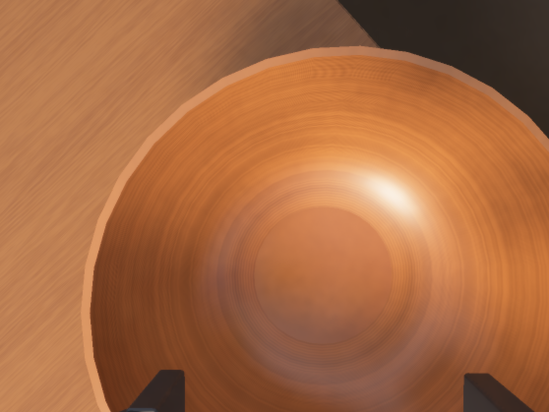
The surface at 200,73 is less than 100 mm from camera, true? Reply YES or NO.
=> NO
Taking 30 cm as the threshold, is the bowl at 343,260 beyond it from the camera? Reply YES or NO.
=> NO
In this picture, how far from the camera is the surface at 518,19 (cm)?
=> The camera is 40.1 cm from the surface at 518,19.
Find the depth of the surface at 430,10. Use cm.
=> Approximately 50.0 cm.
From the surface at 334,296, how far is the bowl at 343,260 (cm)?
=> ~2.1 cm
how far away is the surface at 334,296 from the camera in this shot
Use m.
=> It's roughly 0.196 m from the lens.
